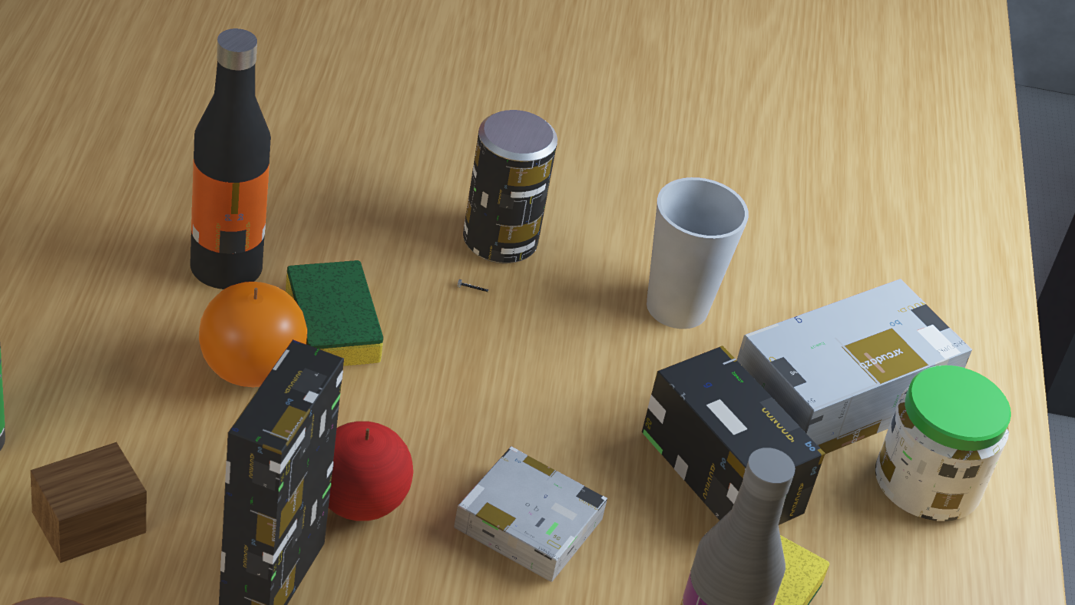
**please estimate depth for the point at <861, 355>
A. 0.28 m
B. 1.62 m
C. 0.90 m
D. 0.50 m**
B. 1.62 m

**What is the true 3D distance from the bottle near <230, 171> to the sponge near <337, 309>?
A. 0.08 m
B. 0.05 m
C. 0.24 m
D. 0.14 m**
D. 0.14 m

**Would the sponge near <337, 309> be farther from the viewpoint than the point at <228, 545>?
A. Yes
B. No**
A. Yes

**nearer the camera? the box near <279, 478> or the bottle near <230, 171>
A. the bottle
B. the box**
B. the box

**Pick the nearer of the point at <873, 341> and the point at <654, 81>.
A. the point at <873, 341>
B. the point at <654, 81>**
A. the point at <873, 341>

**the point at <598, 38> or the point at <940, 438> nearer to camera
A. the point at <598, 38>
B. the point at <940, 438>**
B. the point at <940, 438>

